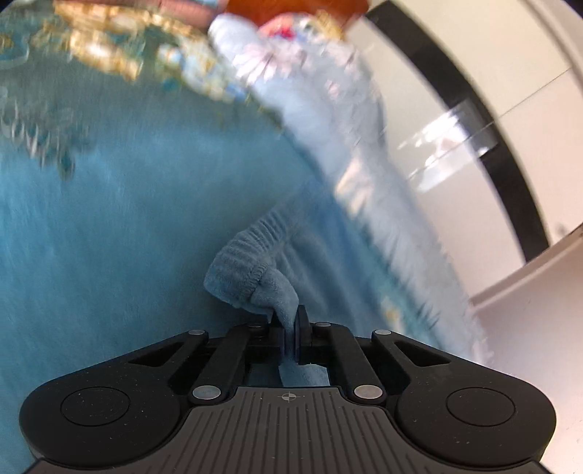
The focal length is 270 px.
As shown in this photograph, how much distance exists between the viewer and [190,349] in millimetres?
82

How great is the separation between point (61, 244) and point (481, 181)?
192.8 centimetres

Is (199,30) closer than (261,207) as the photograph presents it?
No

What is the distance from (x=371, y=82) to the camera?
1046 millimetres

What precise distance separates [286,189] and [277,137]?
0.435 feet

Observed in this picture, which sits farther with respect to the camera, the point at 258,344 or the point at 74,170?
the point at 74,170

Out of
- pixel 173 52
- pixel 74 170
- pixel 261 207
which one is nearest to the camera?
pixel 74 170

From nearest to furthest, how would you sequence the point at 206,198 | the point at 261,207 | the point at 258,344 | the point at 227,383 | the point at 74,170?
the point at 227,383 → the point at 258,344 → the point at 74,170 → the point at 206,198 → the point at 261,207

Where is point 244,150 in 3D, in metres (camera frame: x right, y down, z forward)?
(-0.056, -0.127, 0.326)

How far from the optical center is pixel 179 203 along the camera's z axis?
200 millimetres

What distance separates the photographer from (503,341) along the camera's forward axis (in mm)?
2108

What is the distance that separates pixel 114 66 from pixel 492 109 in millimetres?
1900

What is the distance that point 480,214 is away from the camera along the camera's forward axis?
57.98 inches

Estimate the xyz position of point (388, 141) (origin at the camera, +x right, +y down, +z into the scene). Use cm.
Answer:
(63.2, -68.7, 153.6)

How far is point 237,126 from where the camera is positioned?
34.7 centimetres

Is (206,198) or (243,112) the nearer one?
(206,198)

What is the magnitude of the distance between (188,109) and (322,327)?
295mm

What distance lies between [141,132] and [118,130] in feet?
0.08

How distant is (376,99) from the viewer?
1150 millimetres

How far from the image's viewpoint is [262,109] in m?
0.45

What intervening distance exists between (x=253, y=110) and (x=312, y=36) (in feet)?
2.00

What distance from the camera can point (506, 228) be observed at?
1.42 metres

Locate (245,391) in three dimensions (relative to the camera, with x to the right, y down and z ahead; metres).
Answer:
(-0.011, 0.035, 0.062)
